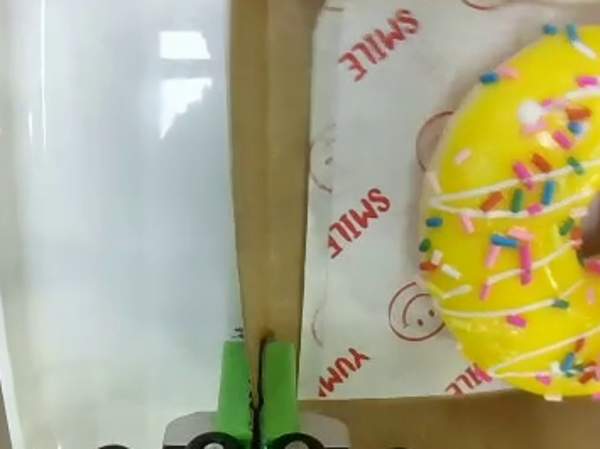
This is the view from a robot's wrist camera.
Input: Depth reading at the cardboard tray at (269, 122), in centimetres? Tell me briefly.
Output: Close to 14.3cm.
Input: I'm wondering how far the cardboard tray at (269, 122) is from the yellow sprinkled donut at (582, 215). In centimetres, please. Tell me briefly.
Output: Roughly 7.4cm.
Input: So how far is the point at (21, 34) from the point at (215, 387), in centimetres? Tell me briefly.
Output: ~10.5cm
